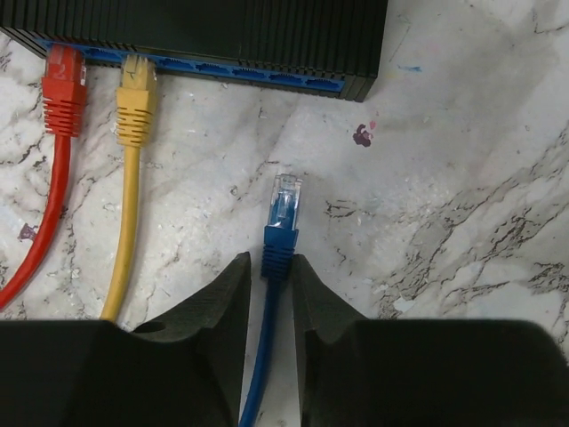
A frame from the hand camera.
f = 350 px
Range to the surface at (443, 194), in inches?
roughly 6.0 in
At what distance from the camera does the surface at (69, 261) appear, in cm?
roughly 15.3 cm
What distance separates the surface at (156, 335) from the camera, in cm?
roughly 6.6 cm
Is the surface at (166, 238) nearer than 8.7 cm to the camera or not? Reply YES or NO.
NO
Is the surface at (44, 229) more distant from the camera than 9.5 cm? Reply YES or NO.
YES
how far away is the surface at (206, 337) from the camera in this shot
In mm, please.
roughly 67 mm
